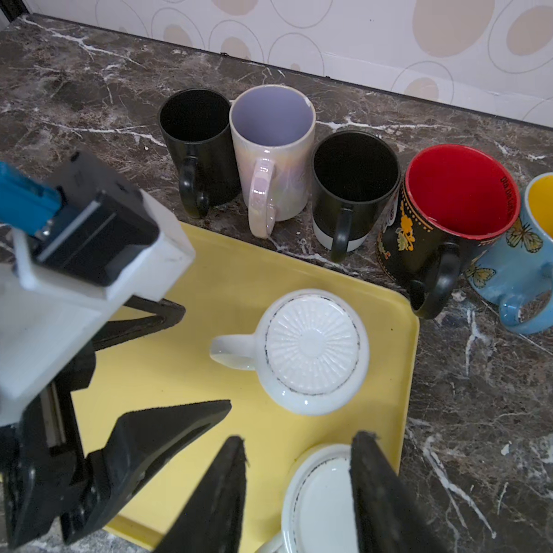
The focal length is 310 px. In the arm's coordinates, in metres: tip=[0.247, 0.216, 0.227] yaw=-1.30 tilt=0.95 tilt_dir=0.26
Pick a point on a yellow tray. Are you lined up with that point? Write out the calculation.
Yellow tray: at (156, 371)
Going straight down, the gripper lands at: (293, 448)
Error right in the image: about -0.137 m
Error up in the image: about 0.065 m
Image right, in the arm's axes = (cos(yaw), sin(yaw)) = (cos(-1.30), sin(-1.30)) = (0.267, -0.964)
Image up, in the arm's axes = (-sin(yaw), cos(yaw)) = (0.964, 0.267)
Move = error right * image right + error up * image up = -0.137 * (0.267, -0.964) + 0.065 * (0.964, 0.267) = (0.026, 0.149) m
Target = tip + move = (0.247, 0.216) + (0.026, 0.149) = (0.273, 0.365) m
Distance to move = sqrt(0.026^2 + 0.149^2) = 0.151 m
Lined up (within 0.02 m)? 0.151 >= 0.02, so no
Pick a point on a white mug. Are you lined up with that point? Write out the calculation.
White mug: at (273, 116)
Going straight down, the gripper lands at: (293, 448)
Error right in the image: about -0.023 m
Error up in the image: about 0.307 m
Image right, in the arm's axes = (cos(yaw), sin(yaw)) = (cos(-1.30), sin(-1.30)) = (0.267, -0.964)
Image up, in the arm's axes = (-sin(yaw), cos(yaw)) = (0.964, 0.267)
Move = error right * image right + error up * image up = -0.023 * (0.267, -0.964) + 0.307 * (0.964, 0.267) = (0.290, 0.104) m
Target = tip + move = (0.247, 0.216) + (0.290, 0.104) = (0.537, 0.320) m
Distance to move = sqrt(0.290^2 + 0.104^2) = 0.308 m
Lined up (within 0.02 m)? 0.308 >= 0.02, so no
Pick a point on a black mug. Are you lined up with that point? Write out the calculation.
Black mug: at (193, 116)
Going straight down, the gripper lands at: (293, 448)
Error right in the image: about -0.117 m
Error up in the image: about 0.326 m
Image right, in the arm's axes = (cos(yaw), sin(yaw)) = (cos(-1.30), sin(-1.30)) = (0.267, -0.964)
Image up, in the arm's axes = (-sin(yaw), cos(yaw)) = (0.964, 0.267)
Move = error right * image right + error up * image up = -0.117 * (0.267, -0.964) + 0.326 * (0.964, 0.267) = (0.283, 0.200) m
Target = tip + move = (0.247, 0.216) + (0.283, 0.200) = (0.530, 0.416) m
Distance to move = sqrt(0.283^2 + 0.200^2) = 0.347 m
Lined up (within 0.02 m)? 0.347 >= 0.02, so no
